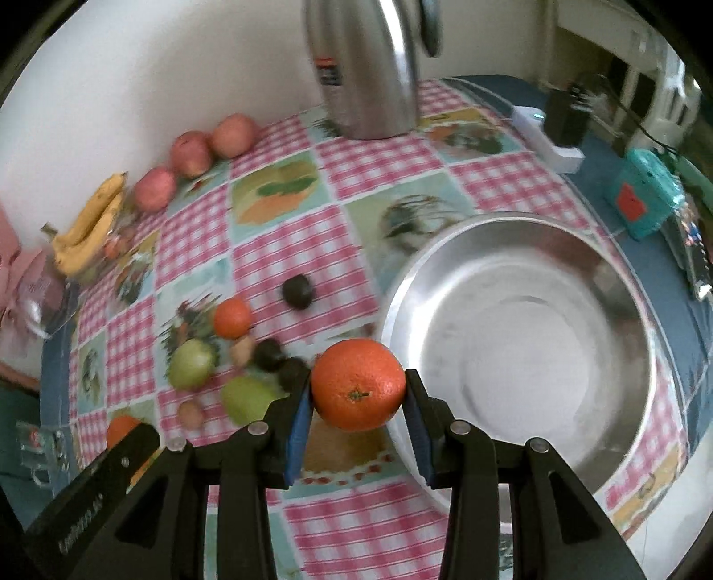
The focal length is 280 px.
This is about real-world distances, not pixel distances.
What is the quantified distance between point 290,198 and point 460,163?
19.0 cm

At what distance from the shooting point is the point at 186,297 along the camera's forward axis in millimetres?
256

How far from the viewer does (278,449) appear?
6.8cm

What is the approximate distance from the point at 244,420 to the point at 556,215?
33.1 cm

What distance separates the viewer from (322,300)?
0.223 meters

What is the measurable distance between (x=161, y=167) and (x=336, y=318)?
38.0 centimetres

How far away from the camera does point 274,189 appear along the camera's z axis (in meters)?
0.285

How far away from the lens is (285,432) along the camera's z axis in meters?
0.074

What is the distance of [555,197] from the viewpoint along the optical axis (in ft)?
0.712

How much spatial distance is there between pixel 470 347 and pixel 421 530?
0.141 metres

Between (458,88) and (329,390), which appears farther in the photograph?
(458,88)

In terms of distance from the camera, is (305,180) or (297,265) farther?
(305,180)

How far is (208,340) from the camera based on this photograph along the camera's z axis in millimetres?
231

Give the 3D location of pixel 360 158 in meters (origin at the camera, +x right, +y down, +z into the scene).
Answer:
(0.006, -0.169, 0.279)

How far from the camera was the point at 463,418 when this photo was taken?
168 millimetres

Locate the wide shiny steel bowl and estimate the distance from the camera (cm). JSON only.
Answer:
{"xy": [526, 249], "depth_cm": 19.3}

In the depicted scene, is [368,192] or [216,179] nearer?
[368,192]

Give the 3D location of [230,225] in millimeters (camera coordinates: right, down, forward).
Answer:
(-142, -92, 278)
